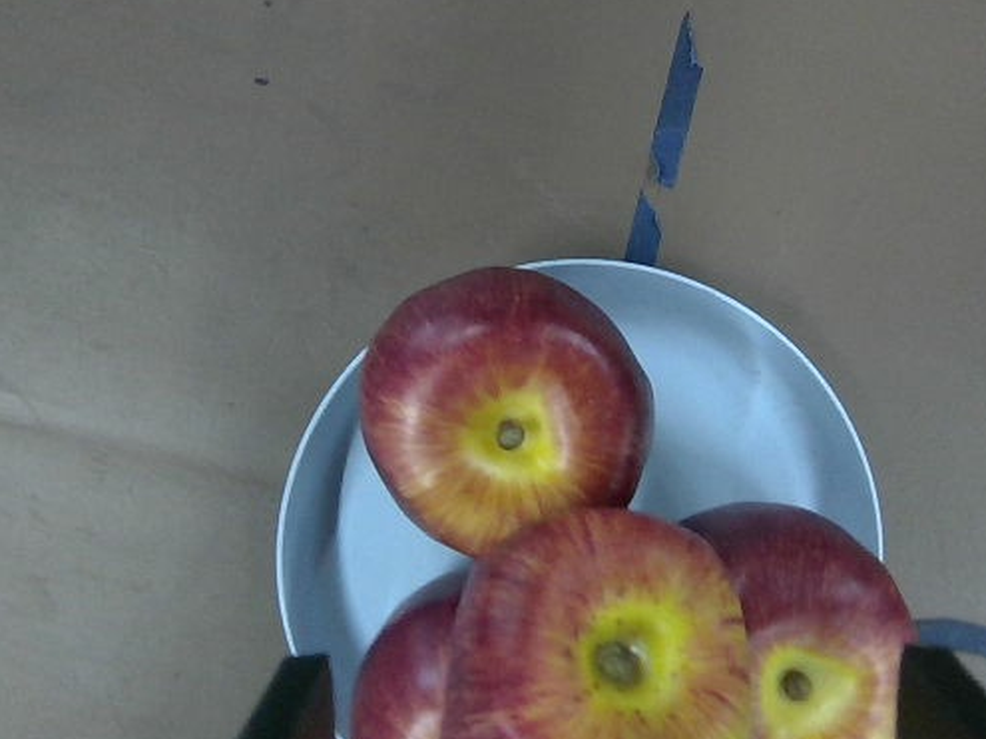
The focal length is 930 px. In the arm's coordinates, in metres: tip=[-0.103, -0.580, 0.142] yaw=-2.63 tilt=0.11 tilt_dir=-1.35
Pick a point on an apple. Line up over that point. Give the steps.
Apple: at (598, 666)
Spot straight below the gripper: (603, 647)
Offset right in the image ≈ -0.001 m
Offset up in the image ≈ -0.003 m
Image right, in the arm's axes = (cos(yaw), sin(yaw)) = (cos(-2.63), sin(-2.63)) = (-0.872, -0.490)
Image up, in the arm's axes = (-sin(yaw), cos(yaw)) = (0.490, -0.872)
Move = offset right · image right + offset up · image up = -0.001 · (-0.872, -0.490) + (-0.003) · (0.490, -0.872) = (-0.001, 0.003) m
New position = tip + move = (-0.103, -0.580) + (-0.001, 0.003) = (-0.104, -0.577) m
Distance to move = √((-0.001)² + 0.003²) = 0.003 m
Lined up to begin with (within 0.02 m)? 0.003 < 0.02, so yes
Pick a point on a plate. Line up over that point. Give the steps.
Plate: at (757, 399)
Spot straight below the gripper: (603, 647)
Offset right in the image ≈ 0.058 m
Offset up in the image ≈ 0.038 m
Image right, in the arm's axes = (cos(yaw), sin(yaw)) = (cos(-2.63), sin(-2.63)) = (-0.872, -0.490)
Image up, in the arm's axes = (-sin(yaw), cos(yaw)) = (0.490, -0.872)
Move = offset right · image right + offset up · image up = 0.058 · (-0.872, -0.490) + 0.038 · (0.490, -0.872) = (-0.032, -0.062) m
New position = tip + move = (-0.103, -0.580) + (-0.032, -0.062) = (-0.135, -0.642) m
Distance to move = √((-0.032)² + (-0.062)²) = 0.070 m
Lined up to begin with (within 0.02 m)? 0.070 ≥ 0.02, so no
